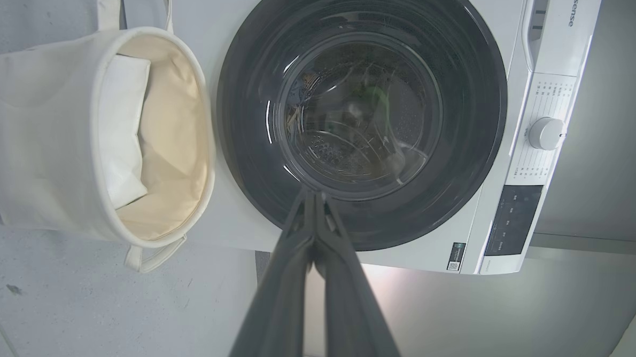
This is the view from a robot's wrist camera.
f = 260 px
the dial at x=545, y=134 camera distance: 13.9 in.
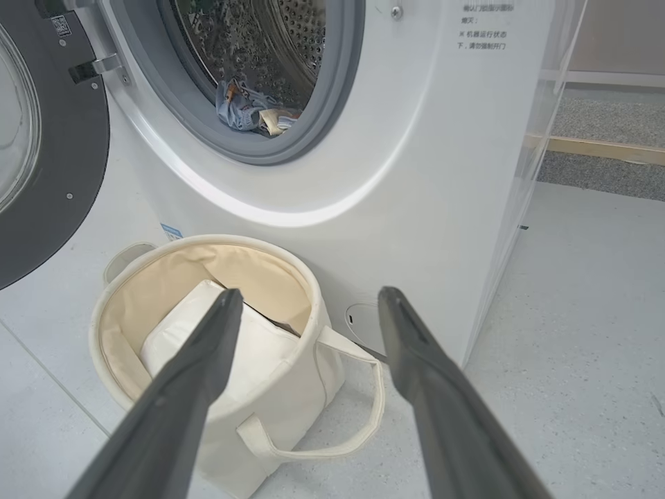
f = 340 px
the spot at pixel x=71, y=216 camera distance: 17.9 in.
